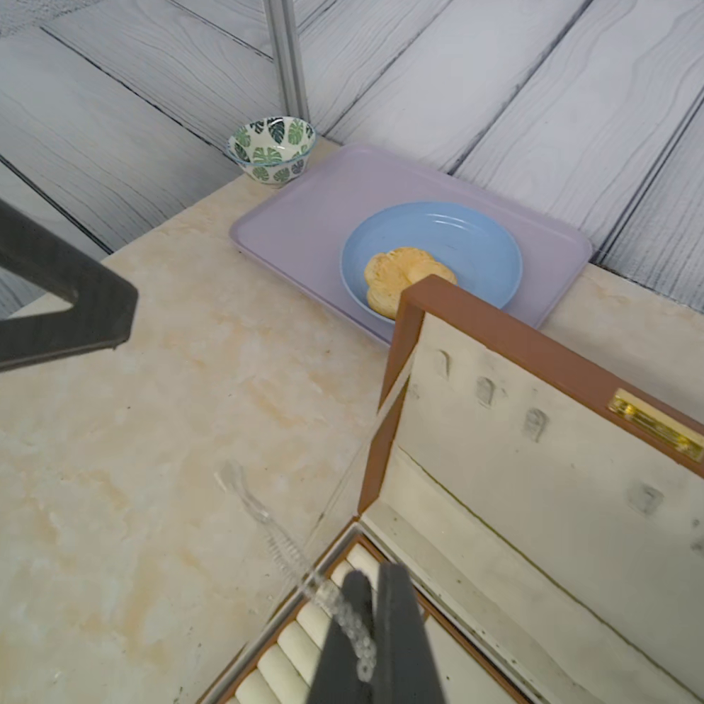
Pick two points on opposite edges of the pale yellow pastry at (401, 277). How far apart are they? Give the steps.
Actual span: about 7.9 cm
Edges: (367, 296), (434, 259)
Apparent span = sqrt((434 - 367)^2 + (296 - 259)^2) = 77 px
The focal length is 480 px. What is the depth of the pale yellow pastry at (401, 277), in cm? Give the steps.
Depth = focal length * actual span / apparent span = 480 * 7.9 / 77 = 49.2 cm
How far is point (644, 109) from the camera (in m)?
0.470
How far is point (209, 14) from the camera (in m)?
0.618
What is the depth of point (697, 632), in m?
0.199
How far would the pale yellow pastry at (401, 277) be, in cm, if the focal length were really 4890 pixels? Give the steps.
Depth = focal length * actual span / apparent span = 4890 * 7.9 / 77 = 501.7 cm
